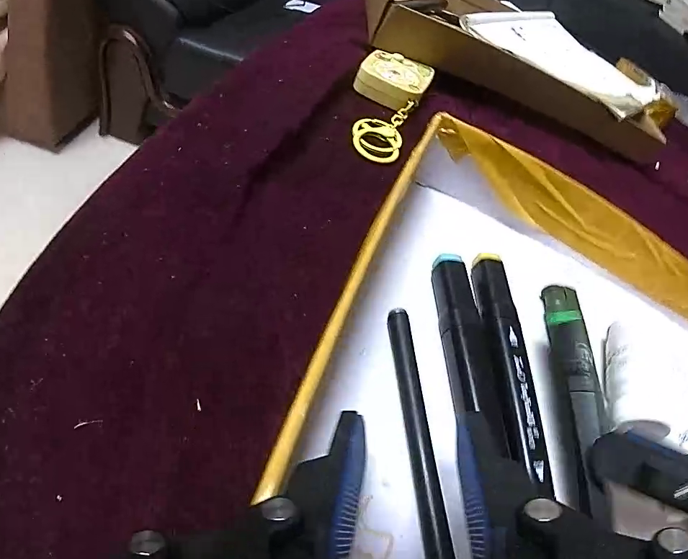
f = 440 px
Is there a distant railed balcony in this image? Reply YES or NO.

NO.

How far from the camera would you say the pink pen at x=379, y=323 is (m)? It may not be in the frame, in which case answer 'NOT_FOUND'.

NOT_FOUND

Estimate depth: the spot at x=279, y=271. Measure in m.

Approx. 0.17 meters.

